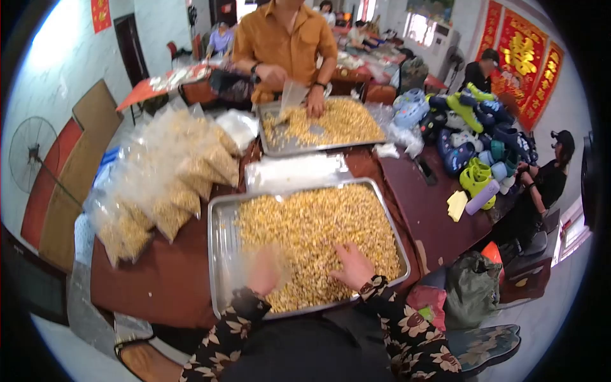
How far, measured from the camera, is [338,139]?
852 millimetres

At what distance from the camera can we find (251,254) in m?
0.551

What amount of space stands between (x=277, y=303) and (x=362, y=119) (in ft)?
2.650

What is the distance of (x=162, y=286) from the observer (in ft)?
1.548

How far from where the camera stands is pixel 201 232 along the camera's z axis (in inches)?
24.09

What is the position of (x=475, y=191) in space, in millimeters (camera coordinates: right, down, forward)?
(904, 47, 693)

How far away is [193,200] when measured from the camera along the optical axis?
1.991ft

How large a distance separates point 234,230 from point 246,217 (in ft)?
0.198

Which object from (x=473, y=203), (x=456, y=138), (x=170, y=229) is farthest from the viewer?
(x=456, y=138)

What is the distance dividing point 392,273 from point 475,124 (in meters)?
1.030

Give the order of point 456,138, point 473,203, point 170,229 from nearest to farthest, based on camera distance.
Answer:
1. point 170,229
2. point 473,203
3. point 456,138

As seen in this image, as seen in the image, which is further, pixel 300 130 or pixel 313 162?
pixel 300 130

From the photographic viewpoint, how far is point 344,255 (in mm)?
426

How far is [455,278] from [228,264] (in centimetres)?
128.5

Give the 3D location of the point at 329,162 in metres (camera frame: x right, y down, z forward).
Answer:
(0.124, -0.076, 0.770)

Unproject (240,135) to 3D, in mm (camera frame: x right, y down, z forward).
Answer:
(-268, -214, 869)

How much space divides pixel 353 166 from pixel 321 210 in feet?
1.049

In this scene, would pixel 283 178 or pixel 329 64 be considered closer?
pixel 283 178

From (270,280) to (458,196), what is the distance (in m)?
0.929

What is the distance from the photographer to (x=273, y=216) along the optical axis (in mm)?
564

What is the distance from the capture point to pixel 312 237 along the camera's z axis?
512 millimetres

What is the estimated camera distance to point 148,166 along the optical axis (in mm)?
567
